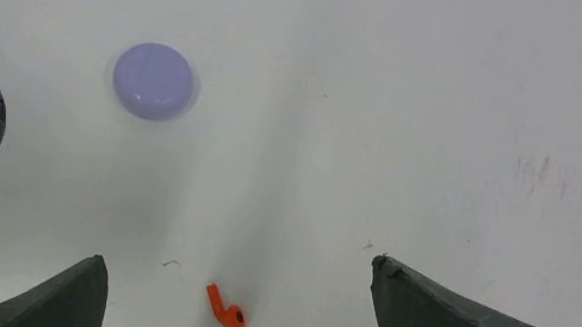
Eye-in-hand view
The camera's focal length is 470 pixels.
Which lateral direction should the end effector move to get clear of the lilac disc? right
Would a 7 centimetres forward shift leave the gripper's fingertips short of the lilac disc? Write 1 for yes and 0 for no. 1
